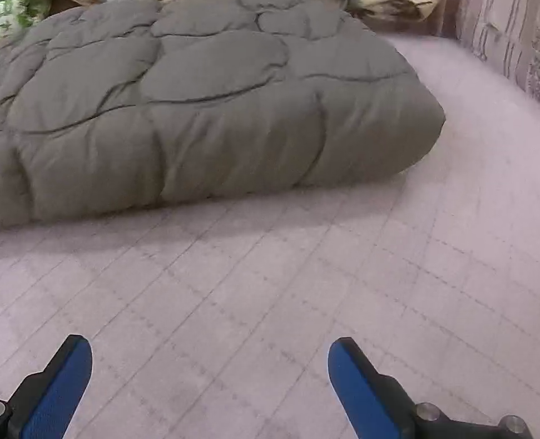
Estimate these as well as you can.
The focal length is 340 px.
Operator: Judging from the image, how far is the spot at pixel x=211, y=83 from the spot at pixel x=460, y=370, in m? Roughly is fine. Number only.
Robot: 0.23
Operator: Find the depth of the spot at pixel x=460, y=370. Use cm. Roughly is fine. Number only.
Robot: 17
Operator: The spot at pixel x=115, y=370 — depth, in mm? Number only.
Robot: 163
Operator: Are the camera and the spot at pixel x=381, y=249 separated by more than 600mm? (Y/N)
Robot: N
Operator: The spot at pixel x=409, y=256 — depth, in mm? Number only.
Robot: 227
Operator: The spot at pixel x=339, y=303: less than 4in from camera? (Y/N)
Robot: N
